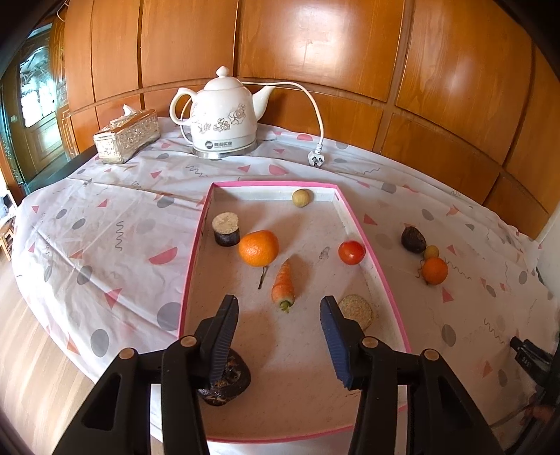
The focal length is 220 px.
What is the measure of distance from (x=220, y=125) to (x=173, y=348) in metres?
0.406

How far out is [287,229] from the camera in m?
0.274

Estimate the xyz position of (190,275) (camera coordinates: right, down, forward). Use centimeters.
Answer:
(-8.1, 2.9, 18.7)

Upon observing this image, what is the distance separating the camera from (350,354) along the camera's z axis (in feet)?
0.225

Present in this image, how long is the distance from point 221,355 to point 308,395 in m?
0.114

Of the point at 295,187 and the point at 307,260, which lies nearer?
the point at 307,260

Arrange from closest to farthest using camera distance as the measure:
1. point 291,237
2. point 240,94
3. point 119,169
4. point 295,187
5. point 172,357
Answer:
1. point 172,357
2. point 291,237
3. point 295,187
4. point 240,94
5. point 119,169

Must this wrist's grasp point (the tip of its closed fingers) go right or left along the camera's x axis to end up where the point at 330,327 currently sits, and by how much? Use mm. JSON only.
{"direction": "right", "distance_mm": 25}

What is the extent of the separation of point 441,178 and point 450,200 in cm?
6.9

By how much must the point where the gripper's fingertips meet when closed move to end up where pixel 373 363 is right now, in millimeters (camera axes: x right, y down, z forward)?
(34, 7, -69)

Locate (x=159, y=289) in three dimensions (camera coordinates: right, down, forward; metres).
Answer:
(-0.125, 0.049, 0.199)

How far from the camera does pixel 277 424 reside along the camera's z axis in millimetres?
124

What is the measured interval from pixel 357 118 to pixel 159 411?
0.604m

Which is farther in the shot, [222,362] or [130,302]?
[130,302]

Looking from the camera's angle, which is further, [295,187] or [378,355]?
[295,187]

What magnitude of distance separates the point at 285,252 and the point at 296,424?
0.180 metres

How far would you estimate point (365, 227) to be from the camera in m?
0.298

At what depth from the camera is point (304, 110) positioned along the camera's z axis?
0.443 meters

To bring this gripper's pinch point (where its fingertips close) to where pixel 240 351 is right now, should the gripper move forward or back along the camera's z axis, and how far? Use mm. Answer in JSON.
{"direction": "forward", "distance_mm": 35}

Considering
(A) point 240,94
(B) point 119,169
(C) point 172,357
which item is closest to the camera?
(C) point 172,357

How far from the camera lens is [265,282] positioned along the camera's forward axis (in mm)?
217

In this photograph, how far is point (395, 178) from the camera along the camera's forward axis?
1.373 ft

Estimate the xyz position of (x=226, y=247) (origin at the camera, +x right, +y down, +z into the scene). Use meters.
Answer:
(-0.059, 0.005, 0.243)

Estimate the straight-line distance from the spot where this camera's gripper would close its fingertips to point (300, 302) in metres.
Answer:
0.080

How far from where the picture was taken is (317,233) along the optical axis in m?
0.273

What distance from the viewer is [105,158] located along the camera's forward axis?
40.4 centimetres

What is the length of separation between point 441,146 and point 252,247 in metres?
0.520
